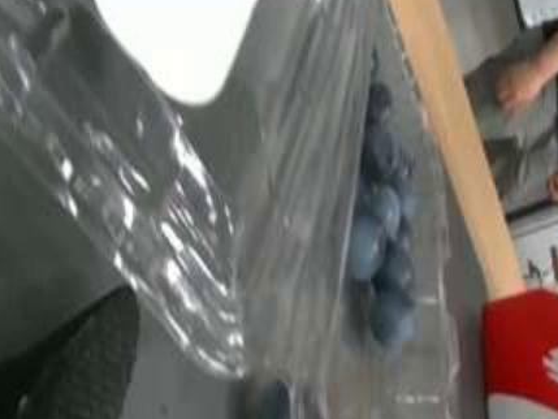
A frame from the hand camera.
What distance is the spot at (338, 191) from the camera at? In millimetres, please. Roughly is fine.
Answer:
231
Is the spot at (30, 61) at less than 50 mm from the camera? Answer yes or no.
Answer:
no
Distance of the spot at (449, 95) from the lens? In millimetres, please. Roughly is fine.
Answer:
550
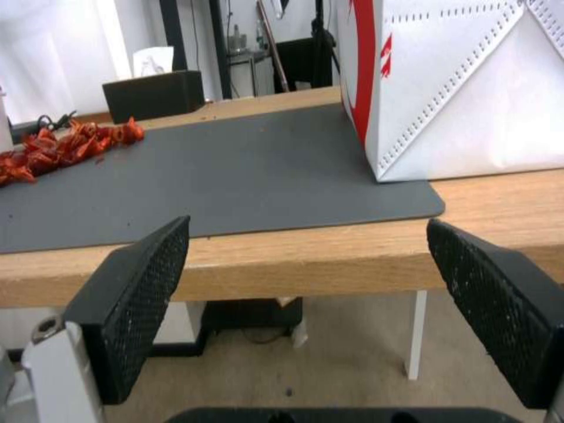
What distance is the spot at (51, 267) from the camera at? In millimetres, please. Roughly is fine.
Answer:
214
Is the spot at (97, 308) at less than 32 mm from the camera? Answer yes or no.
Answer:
no
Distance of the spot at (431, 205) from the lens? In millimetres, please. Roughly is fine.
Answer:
205
